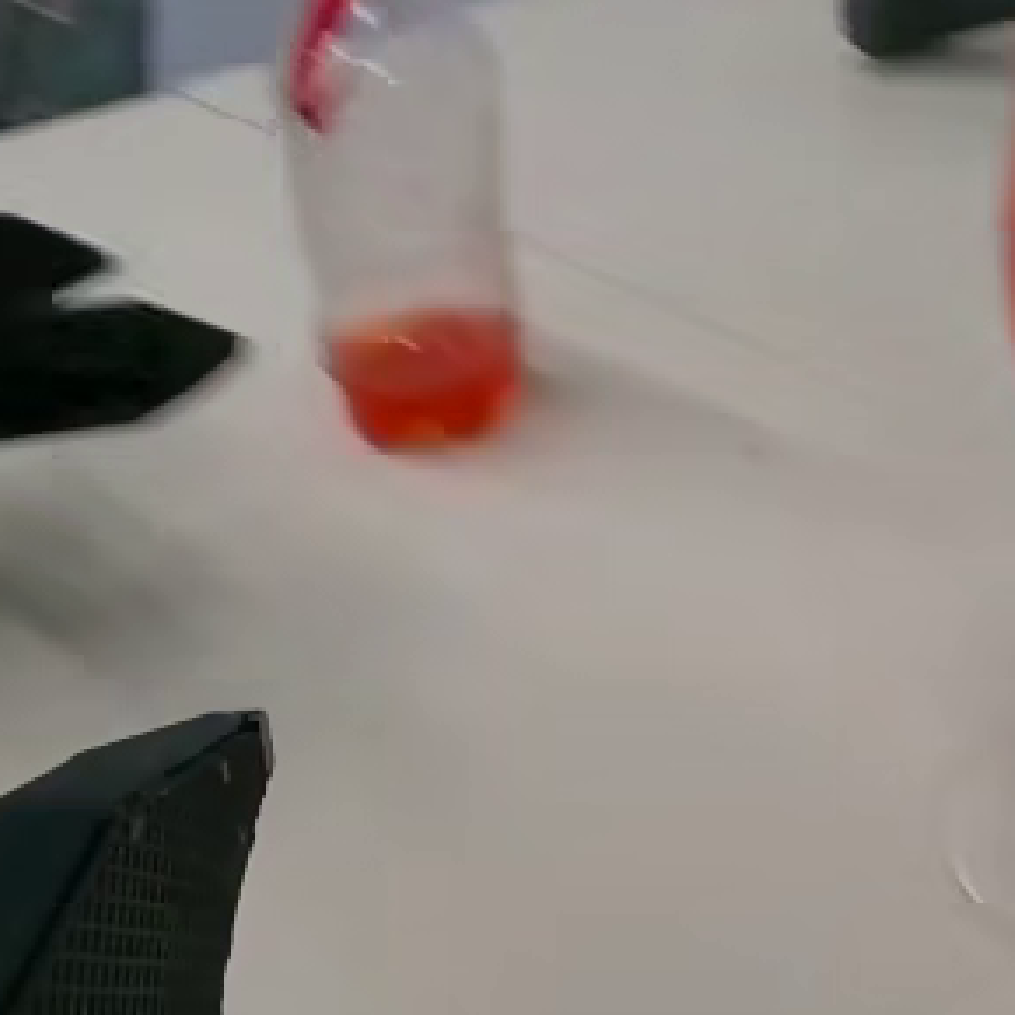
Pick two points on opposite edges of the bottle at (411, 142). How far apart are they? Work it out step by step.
Real span ≈ 5.4 cm
Edges: (288, 153), (497, 135)
Span in the image = sqrt((497 - 288)^2 + (153 - 135)^2) = 210 px
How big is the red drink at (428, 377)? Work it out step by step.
Real span ≈ 5.1 cm
Edges: (344, 393), (519, 361)
Span in the image = sqrt((519 - 344)^2 + (393 - 361)^2) = 178 px
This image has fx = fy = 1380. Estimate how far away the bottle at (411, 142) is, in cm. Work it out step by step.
Depth = focal length * real span / span in the image = 1380 * 5.4 / 210 = 35.5 cm
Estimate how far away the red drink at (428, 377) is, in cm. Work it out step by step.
Depth = focal length * real span / span in the image = 1380 * 5.1 / 178 = 39.5 cm
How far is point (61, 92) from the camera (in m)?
0.904
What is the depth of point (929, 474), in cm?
37.3
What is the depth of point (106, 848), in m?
0.073
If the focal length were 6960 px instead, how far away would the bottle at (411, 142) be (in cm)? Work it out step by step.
Depth = focal length * real span / span in the image = 6960 * 5.4 / 210 = 179.0 cm
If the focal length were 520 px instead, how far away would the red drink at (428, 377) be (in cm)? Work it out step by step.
Depth = focal length * real span / span in the image = 520 * 5.1 / 178 = 14.9 cm
